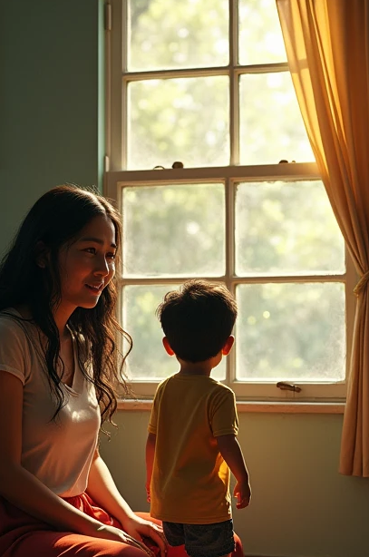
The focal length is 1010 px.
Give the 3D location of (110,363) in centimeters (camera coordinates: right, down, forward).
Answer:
(-22, 25, 300)

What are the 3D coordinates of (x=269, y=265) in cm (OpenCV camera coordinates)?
(31, -5, 363)

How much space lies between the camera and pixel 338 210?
3.45 m

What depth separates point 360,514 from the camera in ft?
11.2

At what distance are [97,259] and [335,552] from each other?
142cm

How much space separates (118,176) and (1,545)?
1.65 meters

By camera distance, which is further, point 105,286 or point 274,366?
point 274,366

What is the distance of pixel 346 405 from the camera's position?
3.36 metres

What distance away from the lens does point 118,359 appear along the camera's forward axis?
3686 mm

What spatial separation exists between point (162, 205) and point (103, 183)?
238mm

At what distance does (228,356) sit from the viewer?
363 cm

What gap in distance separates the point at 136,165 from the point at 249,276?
0.61 m

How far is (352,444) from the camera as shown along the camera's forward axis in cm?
336

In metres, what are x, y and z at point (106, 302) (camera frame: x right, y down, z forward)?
(-0.23, 0.07, 3.01)

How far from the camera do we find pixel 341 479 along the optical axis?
345cm

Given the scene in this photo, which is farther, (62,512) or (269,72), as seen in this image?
(269,72)

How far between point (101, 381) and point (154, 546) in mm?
498

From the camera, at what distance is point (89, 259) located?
108 inches

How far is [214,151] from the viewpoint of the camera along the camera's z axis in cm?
372

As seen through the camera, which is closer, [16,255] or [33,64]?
[16,255]

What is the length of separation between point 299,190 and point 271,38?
57cm
